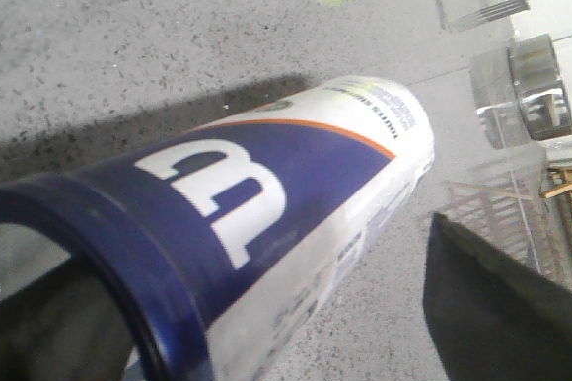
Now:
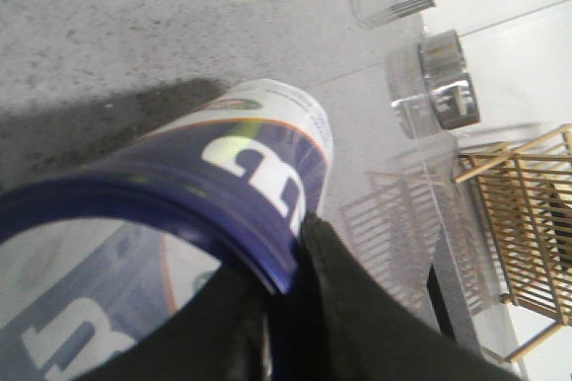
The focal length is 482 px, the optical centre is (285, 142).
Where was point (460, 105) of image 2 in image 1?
[553, 114]
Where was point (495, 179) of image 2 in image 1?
out of view
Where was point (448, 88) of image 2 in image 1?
[540, 96]
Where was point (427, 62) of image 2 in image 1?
[517, 68]
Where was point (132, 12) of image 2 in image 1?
[245, 17]
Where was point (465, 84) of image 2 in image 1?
[560, 92]
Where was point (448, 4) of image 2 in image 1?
[541, 7]
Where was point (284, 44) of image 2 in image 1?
[378, 49]
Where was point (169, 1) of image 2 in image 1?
[276, 6]
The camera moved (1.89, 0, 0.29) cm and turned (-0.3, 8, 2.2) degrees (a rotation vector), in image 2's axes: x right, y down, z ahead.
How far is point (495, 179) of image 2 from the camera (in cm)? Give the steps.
In image 1: out of view, so can't triangulate
Depth ≈ 117.9 cm
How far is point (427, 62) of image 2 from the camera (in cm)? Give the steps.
In image 1: (517, 68)
Lens distortion: small
Corrected for the turn = (517, 68) rotated by (0.3, -8, -2.2) degrees = (436, 62)
Parallax in x = 436 - 427 = 9 px, too small to triangulate
Depth ≈ 107.5 cm
